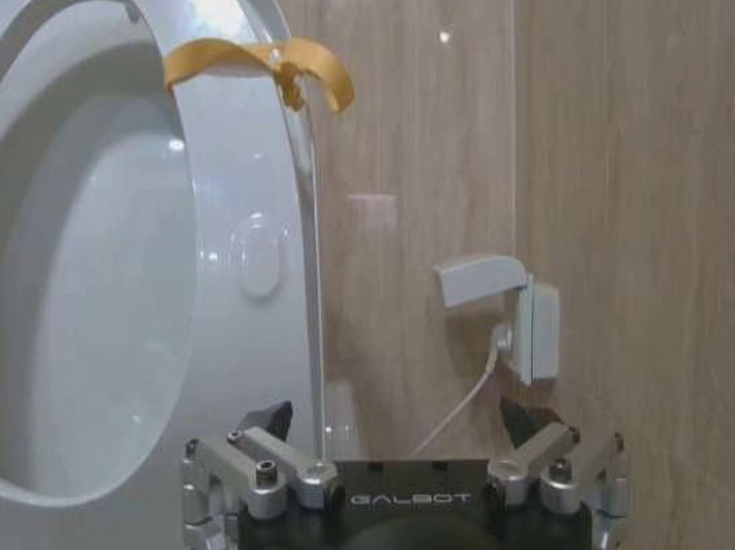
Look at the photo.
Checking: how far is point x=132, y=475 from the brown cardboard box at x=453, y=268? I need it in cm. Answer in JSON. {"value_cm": null}
